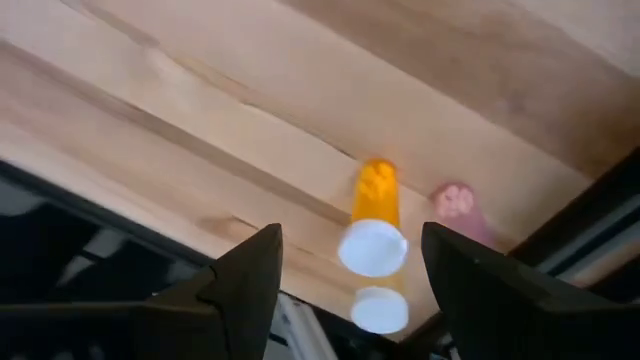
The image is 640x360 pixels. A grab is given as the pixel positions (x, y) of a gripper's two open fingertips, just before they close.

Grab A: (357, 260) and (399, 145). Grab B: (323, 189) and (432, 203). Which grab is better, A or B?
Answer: B

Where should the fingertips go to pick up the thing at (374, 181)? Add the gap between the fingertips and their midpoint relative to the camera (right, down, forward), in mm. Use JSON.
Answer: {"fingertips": [[324, 204], [427, 215]], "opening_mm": 50, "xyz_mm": [23, 15, 157]}

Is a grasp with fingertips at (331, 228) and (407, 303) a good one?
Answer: No

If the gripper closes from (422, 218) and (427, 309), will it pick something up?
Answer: No

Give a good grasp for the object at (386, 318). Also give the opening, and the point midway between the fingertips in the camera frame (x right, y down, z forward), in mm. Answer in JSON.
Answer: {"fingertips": [[337, 263], [428, 272]], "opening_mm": 47, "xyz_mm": [29, 46, 171]}

